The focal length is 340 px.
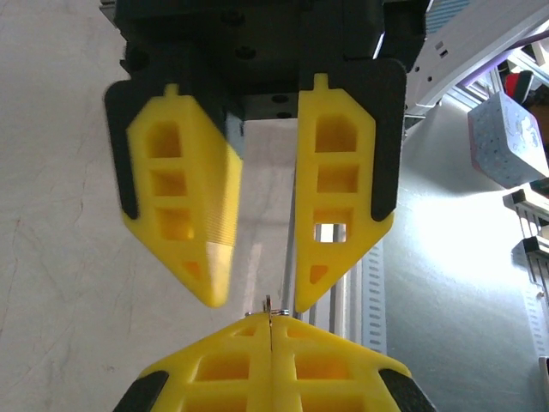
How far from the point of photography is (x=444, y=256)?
0.563 m

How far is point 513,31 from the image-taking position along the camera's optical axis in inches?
11.92

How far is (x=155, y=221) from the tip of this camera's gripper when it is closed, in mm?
46

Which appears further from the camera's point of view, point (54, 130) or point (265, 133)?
point (265, 133)

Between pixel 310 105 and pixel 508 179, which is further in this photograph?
pixel 508 179

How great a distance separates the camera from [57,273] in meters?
0.309

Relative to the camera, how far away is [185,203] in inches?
3.78

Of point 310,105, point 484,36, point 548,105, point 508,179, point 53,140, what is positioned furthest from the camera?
point 548,105

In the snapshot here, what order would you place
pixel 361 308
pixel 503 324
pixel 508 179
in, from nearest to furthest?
pixel 361 308
pixel 503 324
pixel 508 179

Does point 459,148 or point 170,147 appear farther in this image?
point 459,148

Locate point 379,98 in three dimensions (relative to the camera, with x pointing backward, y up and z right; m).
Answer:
(-0.083, 0.027, 0.027)

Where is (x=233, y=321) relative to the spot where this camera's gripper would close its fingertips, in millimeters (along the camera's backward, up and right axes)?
(-273, -89, -40)

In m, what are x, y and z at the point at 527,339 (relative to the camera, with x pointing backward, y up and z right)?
(-0.581, -0.230, 0.450)

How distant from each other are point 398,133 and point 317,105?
21 mm

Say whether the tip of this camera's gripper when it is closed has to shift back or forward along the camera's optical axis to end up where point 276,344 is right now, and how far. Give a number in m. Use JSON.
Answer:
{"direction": "back", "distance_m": 0.020}

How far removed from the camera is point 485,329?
54.3 cm

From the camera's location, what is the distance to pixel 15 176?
322 mm

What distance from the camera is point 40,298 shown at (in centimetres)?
29.6

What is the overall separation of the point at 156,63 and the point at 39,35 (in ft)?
1.338

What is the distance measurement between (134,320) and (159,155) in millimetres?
274

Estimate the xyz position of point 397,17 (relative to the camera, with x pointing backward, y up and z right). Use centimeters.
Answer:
(-10.6, 6.0, 4.0)

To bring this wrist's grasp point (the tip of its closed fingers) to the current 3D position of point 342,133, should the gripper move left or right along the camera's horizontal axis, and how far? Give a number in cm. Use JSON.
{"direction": "right", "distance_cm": 1.9}

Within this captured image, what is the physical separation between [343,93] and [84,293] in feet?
1.043

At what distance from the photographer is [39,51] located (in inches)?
14.89

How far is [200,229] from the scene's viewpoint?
97 mm

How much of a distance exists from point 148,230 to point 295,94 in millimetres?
73

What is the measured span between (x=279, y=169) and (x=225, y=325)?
0.220 metres
